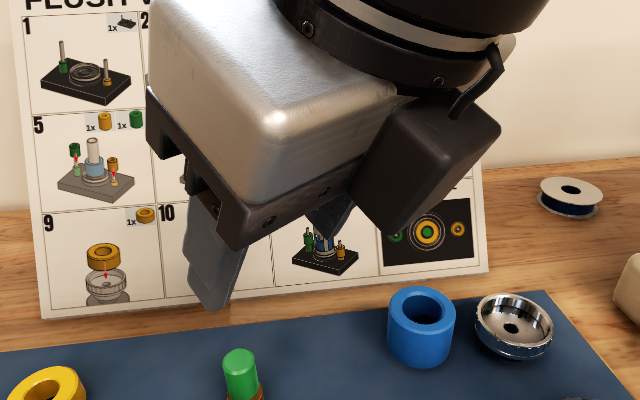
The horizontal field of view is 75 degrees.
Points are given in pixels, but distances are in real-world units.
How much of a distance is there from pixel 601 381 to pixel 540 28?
1.341ft

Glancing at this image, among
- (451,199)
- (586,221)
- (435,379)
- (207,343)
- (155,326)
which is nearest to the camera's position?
(435,379)

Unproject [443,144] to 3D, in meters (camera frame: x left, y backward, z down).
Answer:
(-0.030, -0.103, -0.014)

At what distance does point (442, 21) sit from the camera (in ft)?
0.266

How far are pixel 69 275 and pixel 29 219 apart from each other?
0.690 feet

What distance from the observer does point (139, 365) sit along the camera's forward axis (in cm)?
32.4

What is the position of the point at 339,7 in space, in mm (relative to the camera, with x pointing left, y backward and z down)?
(-4, -89, -41)

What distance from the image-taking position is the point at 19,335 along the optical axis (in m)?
0.368

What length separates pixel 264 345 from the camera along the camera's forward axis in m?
0.336

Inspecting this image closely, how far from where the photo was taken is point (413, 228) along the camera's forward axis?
1.328 feet

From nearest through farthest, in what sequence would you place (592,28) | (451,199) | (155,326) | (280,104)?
1. (280,104)
2. (155,326)
3. (451,199)
4. (592,28)

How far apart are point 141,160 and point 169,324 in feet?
0.493

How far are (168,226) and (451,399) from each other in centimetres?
27.4

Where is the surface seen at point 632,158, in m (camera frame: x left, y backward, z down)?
(-0.465, -0.623, -0.062)

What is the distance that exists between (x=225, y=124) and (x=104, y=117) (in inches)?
13.56

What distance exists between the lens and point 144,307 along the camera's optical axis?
38.4cm

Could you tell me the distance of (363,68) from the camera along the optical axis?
9.3 cm

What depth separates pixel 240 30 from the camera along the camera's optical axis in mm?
90

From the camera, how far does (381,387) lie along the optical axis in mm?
302

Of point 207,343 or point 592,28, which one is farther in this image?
point 592,28

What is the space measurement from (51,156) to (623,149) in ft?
2.418

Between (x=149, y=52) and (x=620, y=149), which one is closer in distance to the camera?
(x=149, y=52)
